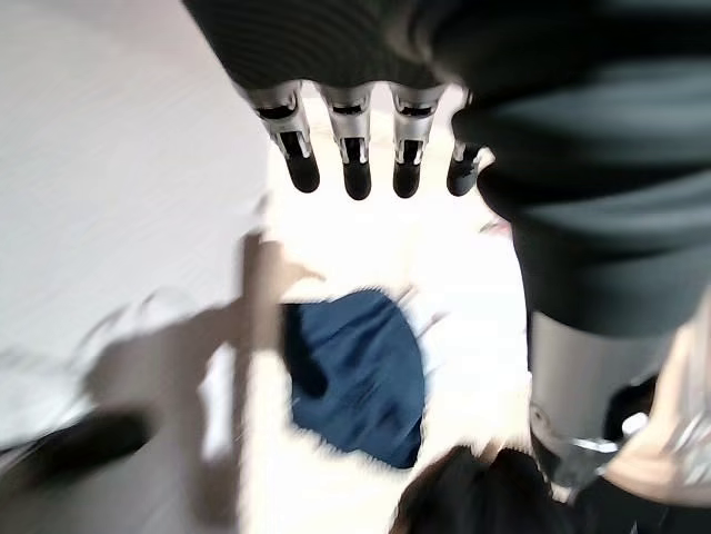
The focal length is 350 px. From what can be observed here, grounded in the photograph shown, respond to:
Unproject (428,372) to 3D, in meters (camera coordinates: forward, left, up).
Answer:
(0.461, -0.086, -0.113)

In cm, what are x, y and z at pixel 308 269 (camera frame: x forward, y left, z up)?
(44.7, 7.0, 2.2)

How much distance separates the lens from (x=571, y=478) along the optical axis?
97 mm

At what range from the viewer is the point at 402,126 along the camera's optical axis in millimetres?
140

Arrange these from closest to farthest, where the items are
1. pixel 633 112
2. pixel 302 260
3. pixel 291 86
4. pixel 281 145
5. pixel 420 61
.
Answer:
pixel 633 112, pixel 420 61, pixel 291 86, pixel 281 145, pixel 302 260

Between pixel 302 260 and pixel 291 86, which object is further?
pixel 302 260

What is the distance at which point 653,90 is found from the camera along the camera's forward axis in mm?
43

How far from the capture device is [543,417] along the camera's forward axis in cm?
9.1

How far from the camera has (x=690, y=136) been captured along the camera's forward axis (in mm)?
45

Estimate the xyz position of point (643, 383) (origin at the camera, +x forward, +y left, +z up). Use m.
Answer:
(0.073, -0.059, -0.020)

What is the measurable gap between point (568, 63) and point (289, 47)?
0.051 metres

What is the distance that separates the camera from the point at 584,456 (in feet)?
0.299

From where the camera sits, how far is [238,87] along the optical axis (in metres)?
0.087

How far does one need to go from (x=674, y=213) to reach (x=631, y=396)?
4.4 centimetres

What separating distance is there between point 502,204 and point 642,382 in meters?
0.049

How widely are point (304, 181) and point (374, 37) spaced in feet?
0.353

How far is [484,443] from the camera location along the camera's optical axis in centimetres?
49.6

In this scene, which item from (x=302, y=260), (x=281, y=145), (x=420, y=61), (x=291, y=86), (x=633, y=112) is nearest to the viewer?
(x=633, y=112)

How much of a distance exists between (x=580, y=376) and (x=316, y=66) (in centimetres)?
8.7

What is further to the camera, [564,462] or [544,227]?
[564,462]

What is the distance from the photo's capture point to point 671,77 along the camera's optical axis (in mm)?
42

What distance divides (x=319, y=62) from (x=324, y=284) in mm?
384

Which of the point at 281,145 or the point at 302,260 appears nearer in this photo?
the point at 281,145
